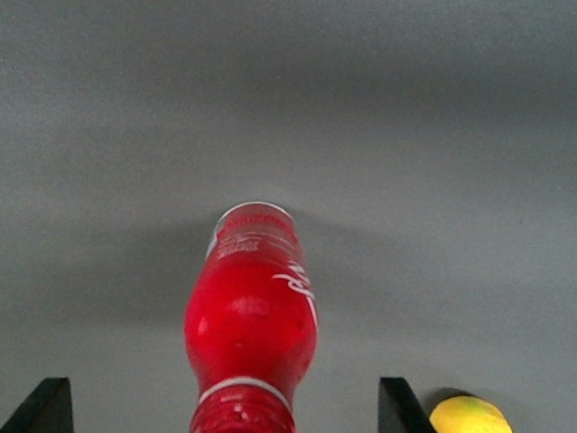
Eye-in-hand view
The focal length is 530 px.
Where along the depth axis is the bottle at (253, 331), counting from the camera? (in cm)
Close to 16.6 centimetres.
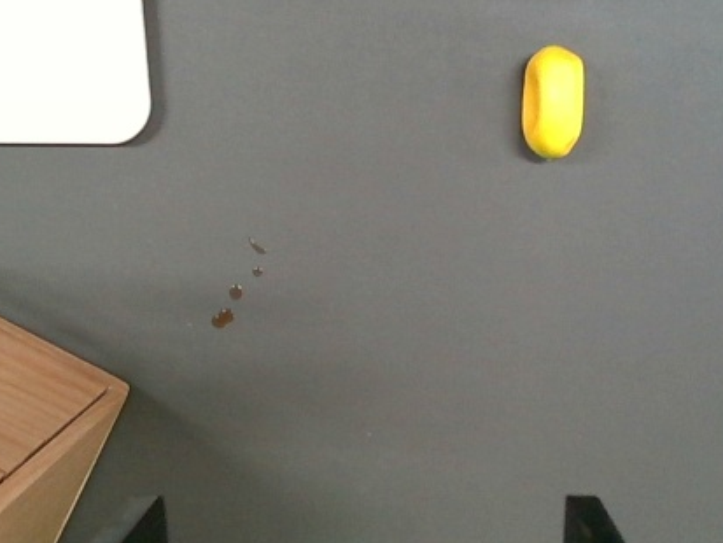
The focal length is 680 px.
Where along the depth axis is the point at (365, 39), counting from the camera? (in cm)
Close to 53.3 centimetres.
